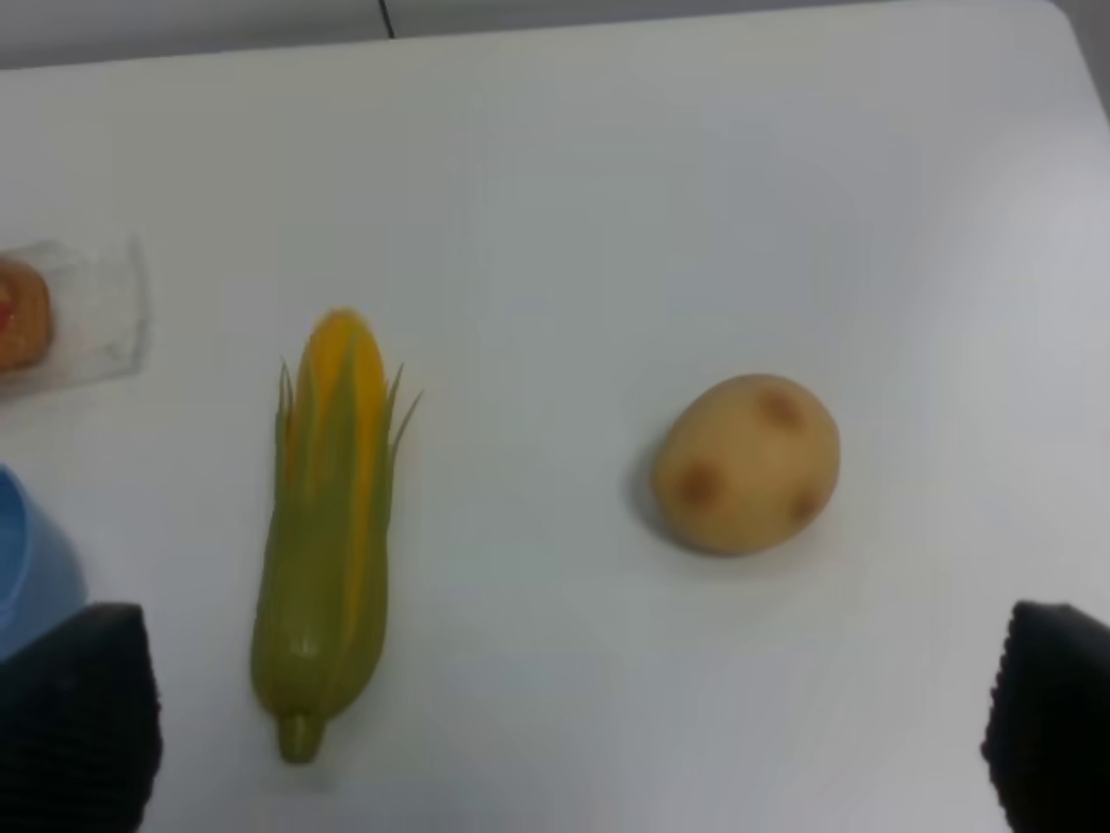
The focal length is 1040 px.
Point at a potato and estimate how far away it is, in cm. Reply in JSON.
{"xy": [744, 462], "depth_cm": 38.7}
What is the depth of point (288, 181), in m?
0.573
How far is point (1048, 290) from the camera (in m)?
0.480
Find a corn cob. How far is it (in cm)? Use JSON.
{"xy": [325, 521], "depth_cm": 40.2}
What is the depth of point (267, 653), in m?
0.378
